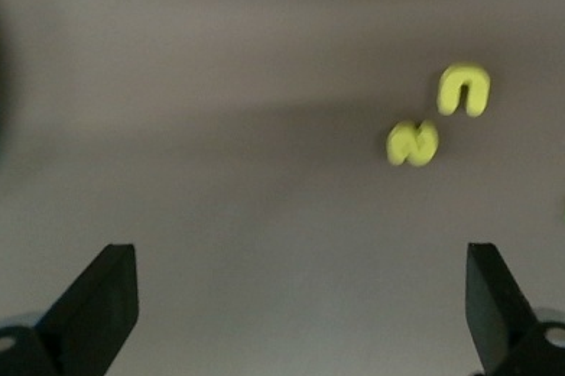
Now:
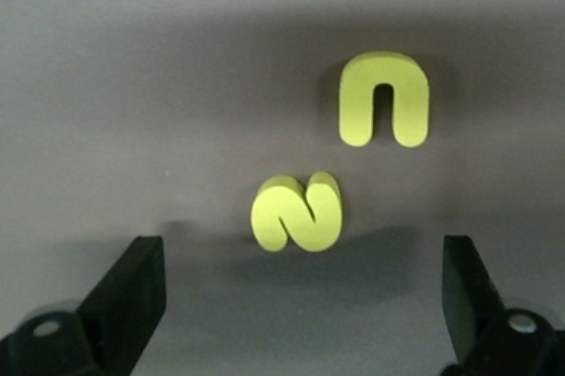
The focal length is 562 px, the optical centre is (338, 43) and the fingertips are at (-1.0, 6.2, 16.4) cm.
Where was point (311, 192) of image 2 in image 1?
[420, 136]
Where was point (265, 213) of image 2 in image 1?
[395, 145]
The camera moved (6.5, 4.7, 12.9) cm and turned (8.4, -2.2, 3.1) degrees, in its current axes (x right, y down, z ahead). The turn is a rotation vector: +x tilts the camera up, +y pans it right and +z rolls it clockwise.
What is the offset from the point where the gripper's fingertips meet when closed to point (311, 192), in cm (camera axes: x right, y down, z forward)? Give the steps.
In image 1: (420, 136)
Lens distortion: small
Without the rotation = (420, 136) rotated by (-8.4, 2.2, -3.1) degrees = (453, 219)
Parallax in x = 453 - 311 = 142 px
Pixels from centre = 453 - 338 = 115 px
Depth = (focal length * move right - pixels from centre * move ahead) / parallax = (562 * 6.5 - 115 * 12.9) / 142 = (3653 - 1483.5) / 142 = 2169.5 / 142 = 15.3 cm
Right of the camera = (x - centre x) * depth / focal length = (311 - 338) * 15.3 / 562 = -0.7 cm
Down from the camera = (y - centre y) * depth / focal length = (192 - 43) * 15.3 / 562 = 4.1 cm
From the fingertips = (right, down, depth) - fingertips = (-0.7, 4.1, 15.3) - (-1.0, 6.2, 16.4) = (0.3, -2.1, -1.1) cm
Would the fingertips close on that exact spot? no
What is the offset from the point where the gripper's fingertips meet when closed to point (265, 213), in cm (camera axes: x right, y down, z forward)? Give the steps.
In image 1: (395, 145)
Lens distortion: small
Without the rotation = (395, 145) rotated by (-8.4, 2.2, -3.1) degrees = (428, 230)
Parallax in x = 428 - 265 = 163 px
Pixels from centre = 428 - 338 = 90 px
Depth = (focal length * move right - pixels from centre * move ahead) / parallax = (562 * 6.5 - 90 * 12.9) / 163 = (3653 - 1161) / 163 = 2492 / 163 = 15.3 cm
Right of the camera = (x - centre x) * depth / focal length = (265 - 338) * 15.3 / 562 = -2.0 cm
Down from the camera = (y - centre y) * depth / focal length = (213 - 43) * 15.3 / 562 = 4.6 cm
From the fingertips = (right, down, depth) - fingertips = (-2.0, 4.6, 15.3) - (-1.0, 6.2, 16.4) = (-1.0, -1.6, -1.1) cm
Would the fingertips close on that exact spot? maybe
